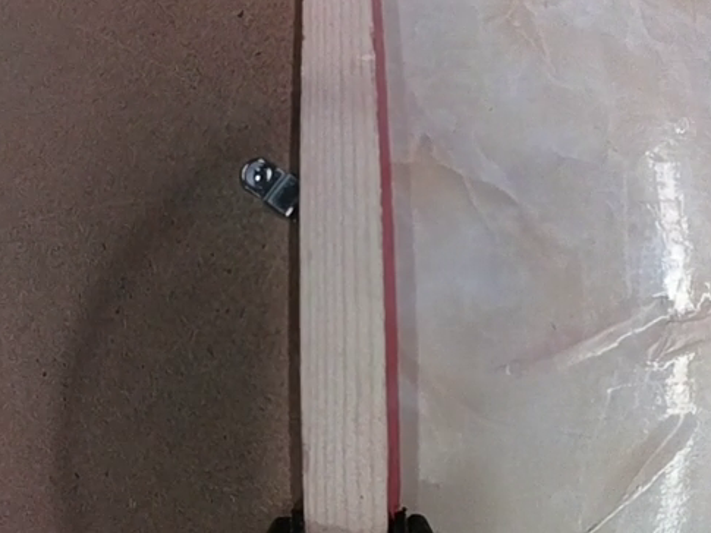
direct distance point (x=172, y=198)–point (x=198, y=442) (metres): 0.058
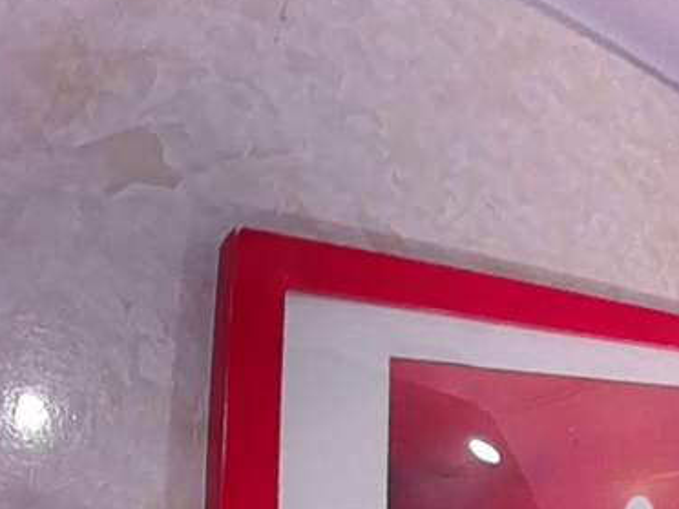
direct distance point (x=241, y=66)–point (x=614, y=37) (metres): 0.320
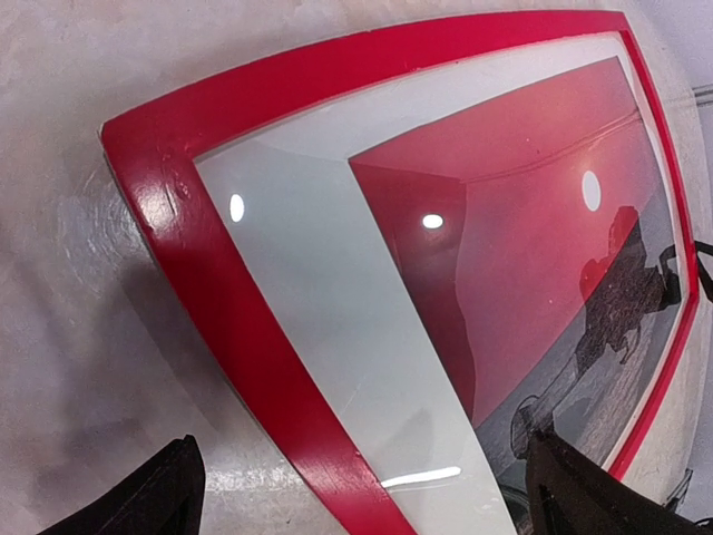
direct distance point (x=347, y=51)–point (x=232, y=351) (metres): 0.104
